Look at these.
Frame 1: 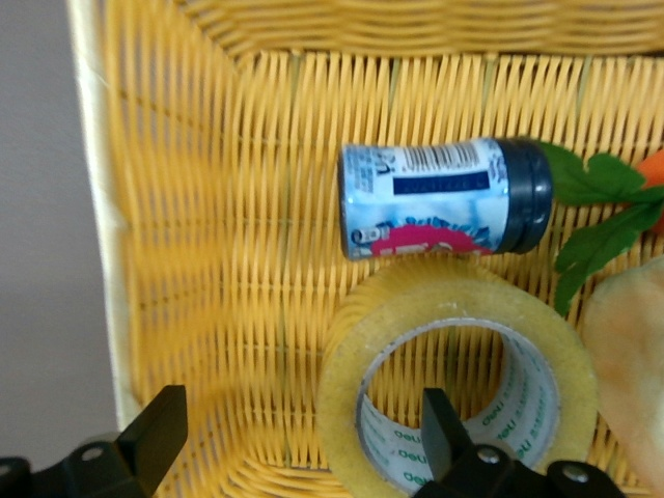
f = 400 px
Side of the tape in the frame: right.
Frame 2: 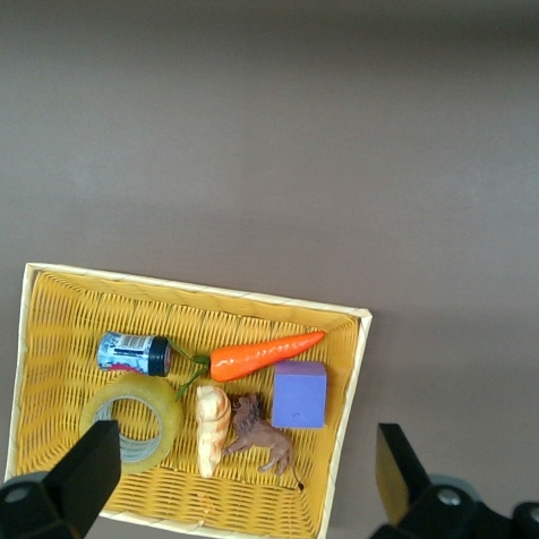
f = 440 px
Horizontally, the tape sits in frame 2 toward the left.
